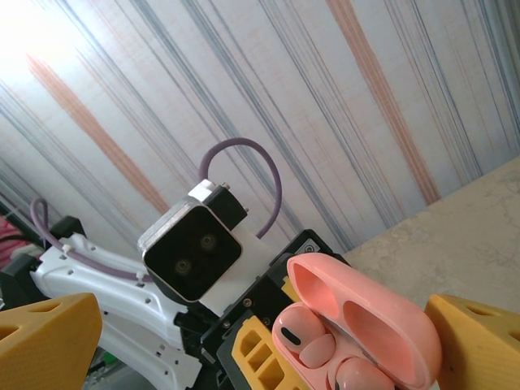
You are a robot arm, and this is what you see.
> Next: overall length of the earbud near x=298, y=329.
2.1 centimetres, roughly.
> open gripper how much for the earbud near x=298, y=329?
I'd estimate 1.4 centimetres.
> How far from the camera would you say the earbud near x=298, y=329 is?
That's 10.8 centimetres.
